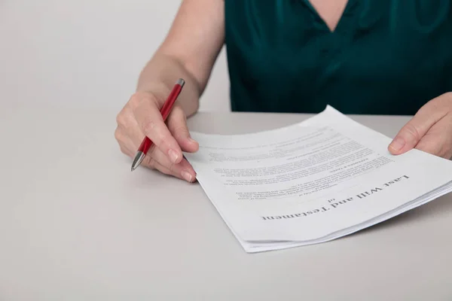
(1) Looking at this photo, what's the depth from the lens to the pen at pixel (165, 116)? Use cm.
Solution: Somewhere near 91.3 centimetres.
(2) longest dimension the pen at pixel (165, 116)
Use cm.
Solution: 13.2 centimetres, roughly.
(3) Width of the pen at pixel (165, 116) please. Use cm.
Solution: 1.1 centimetres, roughly.
